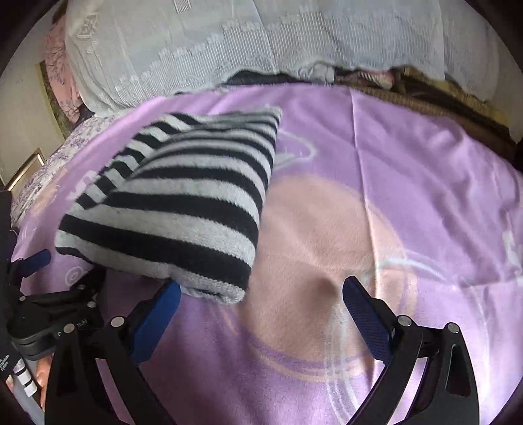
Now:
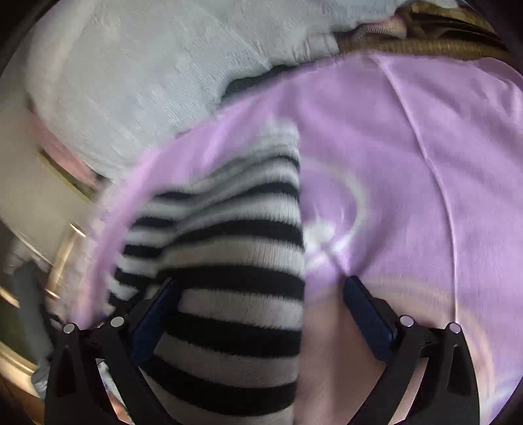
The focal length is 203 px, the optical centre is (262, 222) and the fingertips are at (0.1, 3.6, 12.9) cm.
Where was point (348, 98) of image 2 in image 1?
[323, 107]
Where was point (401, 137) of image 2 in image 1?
[345, 134]
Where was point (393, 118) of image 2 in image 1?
[345, 124]
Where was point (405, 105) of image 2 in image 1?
[355, 121]
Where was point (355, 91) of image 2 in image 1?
[329, 105]
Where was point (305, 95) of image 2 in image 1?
[297, 98]
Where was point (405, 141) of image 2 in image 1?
[347, 136]
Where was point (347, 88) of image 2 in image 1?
[325, 102]
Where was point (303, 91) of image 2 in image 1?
[297, 95]
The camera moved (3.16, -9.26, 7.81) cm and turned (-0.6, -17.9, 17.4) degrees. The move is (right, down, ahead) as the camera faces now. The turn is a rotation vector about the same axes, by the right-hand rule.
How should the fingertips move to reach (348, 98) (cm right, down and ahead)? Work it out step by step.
In image 1: (323, 107)
Lens distortion: too large to triangulate
Estimated depth ≈ 15.6 cm
Right of the camera ≈ 8.3 cm
Down from the camera ≈ -12.0 cm
From the fingertips = (right, down, depth) - fingertips = (8.3, -12.0, 15.6) - (0.1, 3.6, 12.9) = (8.2, -15.6, 2.7) cm
If I closed now, would that point be between the fingertips? no
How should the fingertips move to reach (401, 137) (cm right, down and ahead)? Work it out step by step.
In image 1: (345, 134)
Lens distortion: too large to triangulate
Estimated depth ≈ 11.2 cm
Right of the camera ≈ 10.1 cm
Down from the camera ≈ -6.1 cm
From the fingertips = (right, down, depth) - fingertips = (10.1, -6.1, 11.2) - (0.1, 3.6, 12.9) = (10.0, -9.7, -1.7) cm
If I closed now, would that point be between the fingertips? no
